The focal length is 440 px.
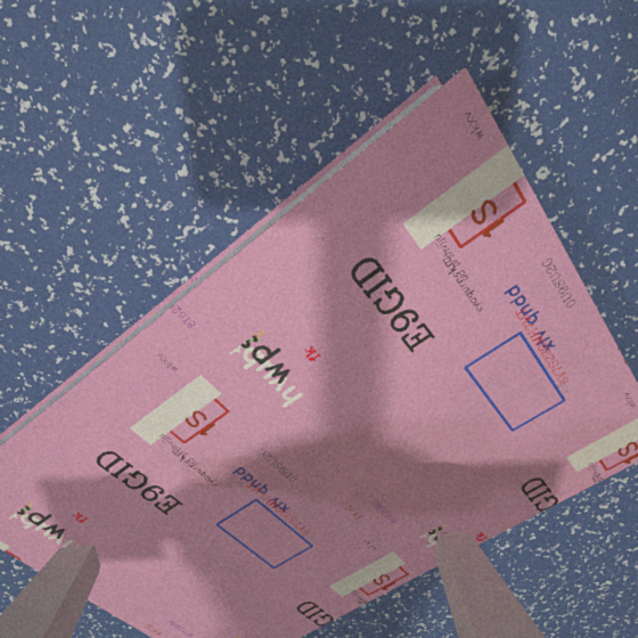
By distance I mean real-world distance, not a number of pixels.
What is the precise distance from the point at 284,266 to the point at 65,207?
0.063 meters

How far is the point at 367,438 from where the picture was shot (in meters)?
0.127

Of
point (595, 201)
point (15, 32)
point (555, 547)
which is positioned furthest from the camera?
point (555, 547)

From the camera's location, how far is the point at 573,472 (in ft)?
0.449

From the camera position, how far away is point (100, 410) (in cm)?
11.9

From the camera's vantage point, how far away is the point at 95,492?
0.432 feet

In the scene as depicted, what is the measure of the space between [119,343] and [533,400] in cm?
12.3

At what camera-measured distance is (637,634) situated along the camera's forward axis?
0.705 ft

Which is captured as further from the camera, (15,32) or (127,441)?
(127,441)

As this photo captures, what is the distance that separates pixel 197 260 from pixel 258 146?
3.6 cm

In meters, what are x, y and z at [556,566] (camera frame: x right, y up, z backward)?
(0.103, -0.108, -0.190)

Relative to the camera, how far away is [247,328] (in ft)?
0.363

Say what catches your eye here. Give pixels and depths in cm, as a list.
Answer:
- book (332, 395): 12.1 cm

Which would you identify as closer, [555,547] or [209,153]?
[209,153]

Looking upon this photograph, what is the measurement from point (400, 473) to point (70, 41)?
0.142 metres

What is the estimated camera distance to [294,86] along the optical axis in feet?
0.353

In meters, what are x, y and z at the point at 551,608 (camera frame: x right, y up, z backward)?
(0.108, -0.134, -0.203)

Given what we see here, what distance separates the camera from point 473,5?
0.102 metres
